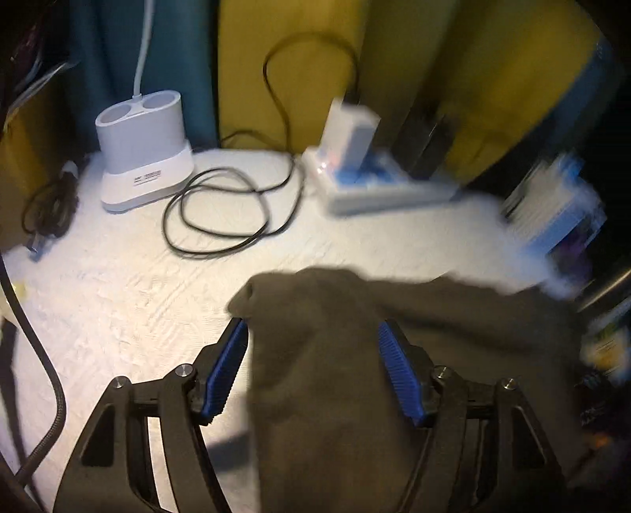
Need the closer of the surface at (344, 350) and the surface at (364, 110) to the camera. The surface at (344, 350).
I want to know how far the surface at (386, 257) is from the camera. 0.201 meters.
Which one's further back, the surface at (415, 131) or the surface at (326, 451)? The surface at (415, 131).
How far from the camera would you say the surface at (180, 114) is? 0.178 meters.
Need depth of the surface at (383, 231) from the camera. 0.218 meters.
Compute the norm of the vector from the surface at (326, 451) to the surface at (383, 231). 0.184 meters.
